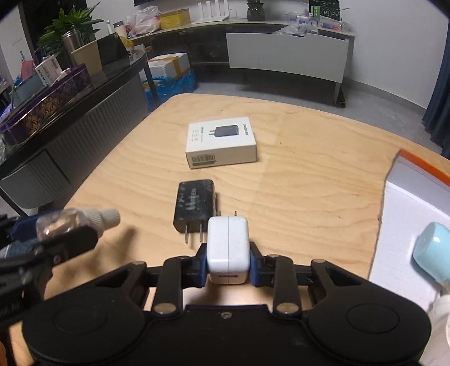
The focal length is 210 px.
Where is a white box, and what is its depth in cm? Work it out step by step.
Position in the image: (218, 142)
Endpoints: (186, 146), (254, 138)
Size in pixels = sqrt((254 - 186)^2 + (146 - 138)^2) = 68 px
Real size: about 7.5 cm
Depth = focal length * real size / size in pixels = 210 * 7.5 / 68 = 23.2 cm
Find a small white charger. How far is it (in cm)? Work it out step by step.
Position in the image: (228, 241)
Endpoints: (206, 250), (249, 250)
Size in pixels = 249 - 206 = 43 px
Real size: about 2.4 cm
Depth = focal length * real size / size in pixels = 210 * 2.4 / 43 = 11.7 cm
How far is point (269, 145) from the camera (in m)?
0.25
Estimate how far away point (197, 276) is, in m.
0.09
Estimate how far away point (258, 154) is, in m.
0.24
